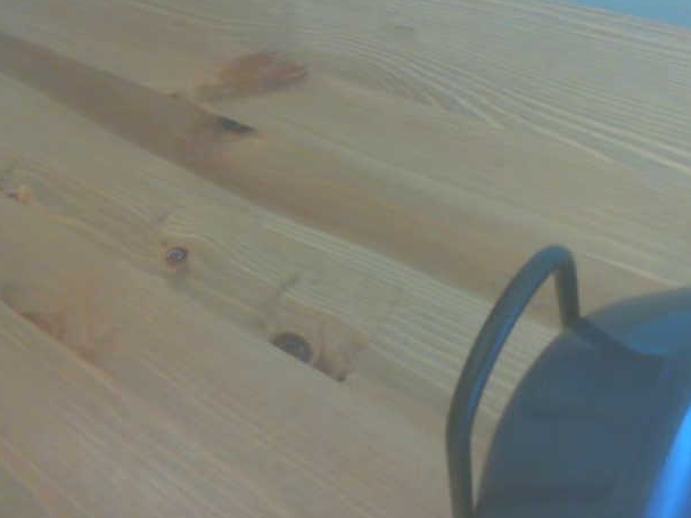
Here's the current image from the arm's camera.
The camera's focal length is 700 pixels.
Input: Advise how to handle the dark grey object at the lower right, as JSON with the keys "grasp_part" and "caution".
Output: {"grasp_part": "curved handle", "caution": "lift slowly and keep it level"}
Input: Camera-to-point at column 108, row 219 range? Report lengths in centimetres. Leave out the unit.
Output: 35
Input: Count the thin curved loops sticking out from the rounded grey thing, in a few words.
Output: one loop
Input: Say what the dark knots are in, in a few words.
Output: in the wooden surface
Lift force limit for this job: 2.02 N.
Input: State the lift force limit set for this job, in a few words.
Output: 2.02 N
